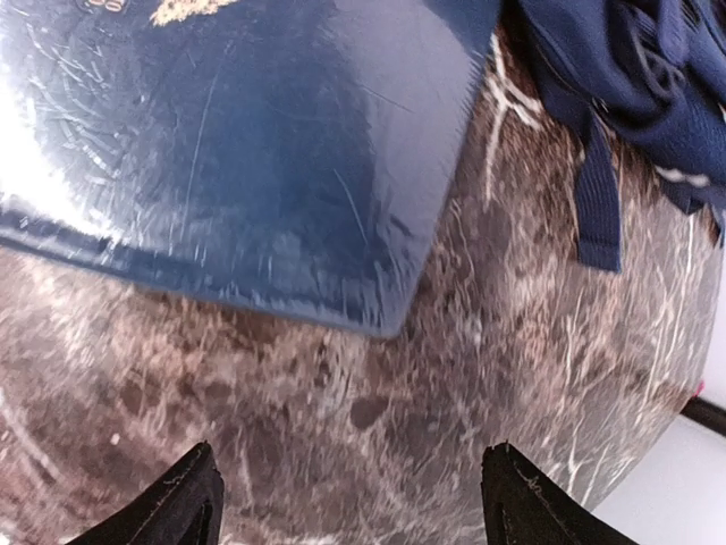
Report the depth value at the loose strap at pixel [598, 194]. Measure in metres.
About 0.149 metres.
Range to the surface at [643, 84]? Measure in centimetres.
About 9.8 centimetres.
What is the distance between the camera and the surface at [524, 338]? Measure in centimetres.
About 17.3 centimetres.
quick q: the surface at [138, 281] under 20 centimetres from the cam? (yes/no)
Yes.
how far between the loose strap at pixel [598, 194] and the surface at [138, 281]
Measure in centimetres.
About 17.9 centimetres.
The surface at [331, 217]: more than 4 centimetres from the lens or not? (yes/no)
Yes.
